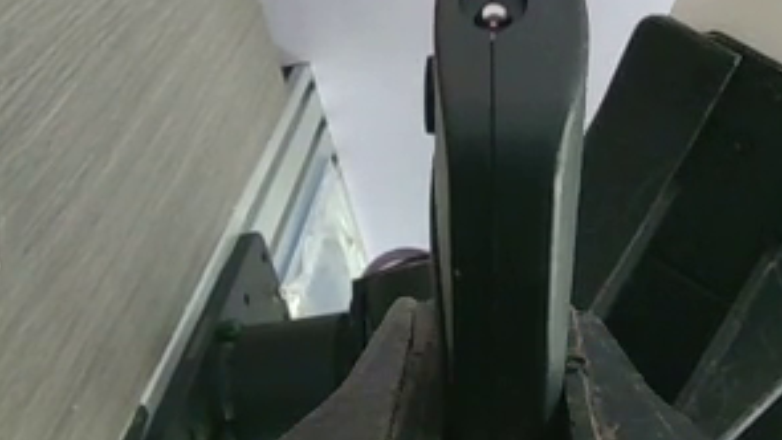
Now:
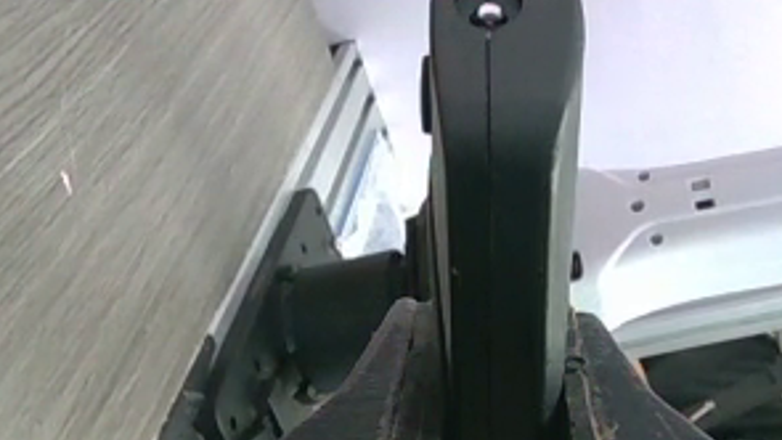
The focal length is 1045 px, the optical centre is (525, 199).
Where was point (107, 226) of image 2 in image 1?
[36, 299]
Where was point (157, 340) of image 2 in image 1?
[85, 419]
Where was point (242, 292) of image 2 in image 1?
[179, 353]
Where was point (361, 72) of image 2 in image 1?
[314, 96]
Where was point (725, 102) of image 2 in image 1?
hidden
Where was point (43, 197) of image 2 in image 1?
out of view
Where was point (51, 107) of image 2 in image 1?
out of view
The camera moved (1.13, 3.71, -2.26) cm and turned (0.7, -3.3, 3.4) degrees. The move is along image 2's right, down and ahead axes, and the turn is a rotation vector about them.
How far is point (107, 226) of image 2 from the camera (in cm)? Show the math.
In image 1: (36, 299)
Lens distortion: small
With the camera's turn undone = (36, 299) rotated by (-0.7, 3.3, -3.4) degrees = (114, 336)
Disparity in y = 336 - 226 = 110 px
Pixels from centre = 336 - 199 = 137 px
Depth = (focal length * move down - pixels from centre * move ahead) / disparity = (1045 * 3.71 - 137 * (-2.26)) / 110 = (3876.95 - (-309.62)) / 110 = 4186.57 / 110 = 38.1 cm
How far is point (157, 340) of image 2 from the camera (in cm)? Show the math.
In image 1: (85, 419)
Lens distortion: small
With the camera's turn undone = (85, 419) rotated by (-0.7, 3.3, -3.4) degrees = (167, 451)
Disparity in y = 451 - 340 = 111 px
Pixels from centre = 451 - 199 = 252 px
Depth = (focal length * move down - pixels from centre * move ahead) / disparity = (1045 * 3.71 - 252 * (-2.26)) / 111 = (3876.95 - (-569.52)) / 111 = 4446.47 / 111 = 40.1 cm
